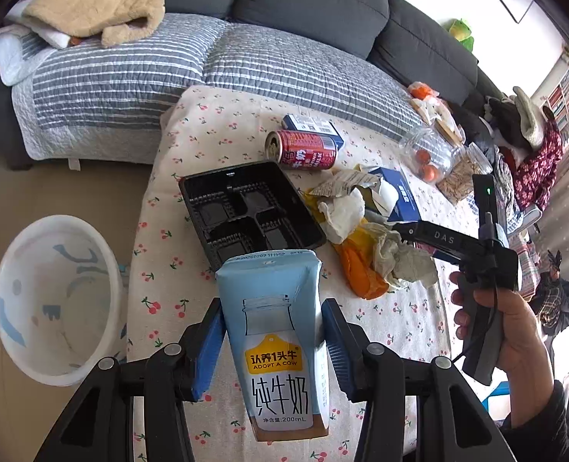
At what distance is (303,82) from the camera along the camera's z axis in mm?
415

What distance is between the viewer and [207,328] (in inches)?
3.38

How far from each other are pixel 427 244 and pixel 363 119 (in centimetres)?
36.5

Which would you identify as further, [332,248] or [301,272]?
[332,248]

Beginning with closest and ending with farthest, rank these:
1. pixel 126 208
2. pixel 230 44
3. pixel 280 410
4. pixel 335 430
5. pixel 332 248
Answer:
1. pixel 280 410
2. pixel 335 430
3. pixel 332 248
4. pixel 230 44
5. pixel 126 208

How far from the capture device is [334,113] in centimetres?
45.4

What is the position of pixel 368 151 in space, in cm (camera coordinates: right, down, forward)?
(16.4, -15.7, 42.5)

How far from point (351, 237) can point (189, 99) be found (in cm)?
32.7

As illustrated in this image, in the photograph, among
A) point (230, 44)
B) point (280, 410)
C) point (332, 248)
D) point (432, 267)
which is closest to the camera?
point (280, 410)

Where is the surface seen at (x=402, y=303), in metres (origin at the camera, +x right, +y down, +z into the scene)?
(0.156, 0.093, 0.271)

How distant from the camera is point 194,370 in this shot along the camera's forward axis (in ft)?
0.210

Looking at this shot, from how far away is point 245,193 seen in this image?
10.19 inches

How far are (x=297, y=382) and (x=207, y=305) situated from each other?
12.1 cm

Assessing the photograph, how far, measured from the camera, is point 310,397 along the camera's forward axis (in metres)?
0.093

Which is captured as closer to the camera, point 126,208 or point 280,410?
point 280,410

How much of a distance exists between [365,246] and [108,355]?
286 mm

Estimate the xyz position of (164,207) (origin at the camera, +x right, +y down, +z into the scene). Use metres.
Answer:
(-0.128, -0.027, 0.229)

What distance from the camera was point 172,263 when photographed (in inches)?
8.01

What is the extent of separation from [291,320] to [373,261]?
17.5cm

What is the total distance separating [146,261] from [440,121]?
1.912ft

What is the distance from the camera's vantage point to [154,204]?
0.227m

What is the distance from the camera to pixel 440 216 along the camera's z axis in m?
0.419

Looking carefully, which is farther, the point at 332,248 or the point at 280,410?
the point at 332,248
